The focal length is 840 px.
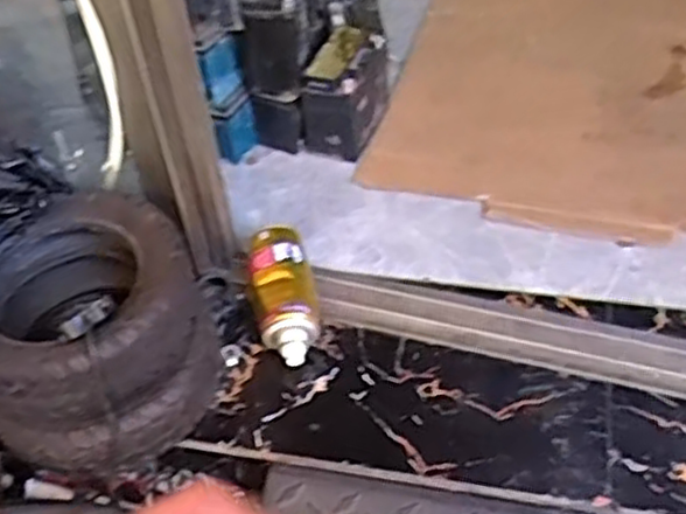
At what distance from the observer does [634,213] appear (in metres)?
1.108

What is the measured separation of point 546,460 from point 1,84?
2.294 feet

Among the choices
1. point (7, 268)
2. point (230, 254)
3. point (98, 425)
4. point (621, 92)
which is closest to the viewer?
point (98, 425)

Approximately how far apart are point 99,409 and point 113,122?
0.302m

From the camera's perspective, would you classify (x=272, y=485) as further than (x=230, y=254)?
No

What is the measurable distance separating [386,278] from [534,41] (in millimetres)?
550

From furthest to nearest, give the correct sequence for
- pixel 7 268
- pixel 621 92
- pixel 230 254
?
1. pixel 621 92
2. pixel 230 254
3. pixel 7 268

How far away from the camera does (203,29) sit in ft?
3.590

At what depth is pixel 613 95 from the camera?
1274mm

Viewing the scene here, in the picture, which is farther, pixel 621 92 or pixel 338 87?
pixel 621 92

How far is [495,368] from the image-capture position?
0.935 metres

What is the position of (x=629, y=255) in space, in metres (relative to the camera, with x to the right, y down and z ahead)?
(0.348, -0.002, 1.034)

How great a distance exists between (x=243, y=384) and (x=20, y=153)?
13.67 inches

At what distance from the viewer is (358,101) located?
1.136m

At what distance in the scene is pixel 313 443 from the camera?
87.7cm

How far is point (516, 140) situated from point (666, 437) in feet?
1.700

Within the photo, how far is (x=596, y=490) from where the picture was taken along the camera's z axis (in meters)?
0.823

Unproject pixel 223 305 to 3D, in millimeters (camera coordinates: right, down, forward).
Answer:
(-144, 58, 1004)

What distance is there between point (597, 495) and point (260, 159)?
2.151 ft

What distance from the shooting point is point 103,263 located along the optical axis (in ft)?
3.170

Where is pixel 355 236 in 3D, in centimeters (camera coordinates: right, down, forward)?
(1.5, -2.6, 108.1)

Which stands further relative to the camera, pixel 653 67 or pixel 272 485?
pixel 653 67

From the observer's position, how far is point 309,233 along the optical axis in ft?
3.627
